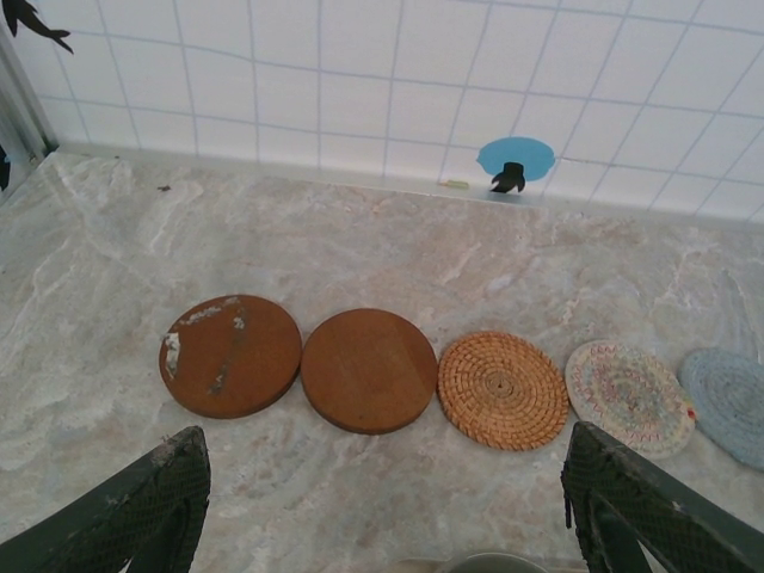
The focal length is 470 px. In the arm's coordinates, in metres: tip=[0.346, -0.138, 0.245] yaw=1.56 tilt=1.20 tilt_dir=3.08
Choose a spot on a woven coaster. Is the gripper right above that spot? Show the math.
Woven coaster: at (501, 389)
Spot straight below the gripper: below the image
Gap right in the image ≈ 0.122 m
Gap up in the image ≈ 0.147 m
Image right, in the arm's axes = (cos(yaw), sin(yaw)) = (cos(1.56), sin(1.56)) = (0.011, 1.000)
Image up, in the arm's axes = (-sin(yaw), cos(yaw)) = (-1.000, 0.011)
Move = gap right × image right + gap up × image up = 0.122 × (0.011, 1.000) + 0.147 × (-1.000, 0.011) = (-0.146, 0.124) m
Target = tip + move = (0.346, -0.138) + (-0.146, 0.124) = (0.200, -0.014) m
Length of the move = √((-0.146)² + 0.124²) = 0.192 m
Lined up (within 0.02 m)? 0.192 ≥ 0.02, so no
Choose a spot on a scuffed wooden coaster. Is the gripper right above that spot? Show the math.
Scuffed wooden coaster: at (232, 353)
Spot straight below the gripper: below the image
Gap right in the image ≈ -0.093 m
Gap up in the image ≈ 0.164 m
Image right, in the arm's axes = (cos(yaw), sin(yaw)) = (cos(1.56), sin(1.56)) = (0.011, 1.000)
Image up, in the arm's axes = (-sin(yaw), cos(yaw)) = (-1.000, 0.011)
Move = gap right × image right + gap up × image up = -0.093 × (0.011, 1.000) + 0.164 × (-1.000, 0.011) = (-0.165, -0.091) m
Target = tip + move = (0.346, -0.138) + (-0.165, -0.091) = (0.181, -0.229) m
Length of the move = √((-0.165)² + (-0.091)²) = 0.188 m
Lined up (within 0.02 m)? 0.188 ≥ 0.02, so no
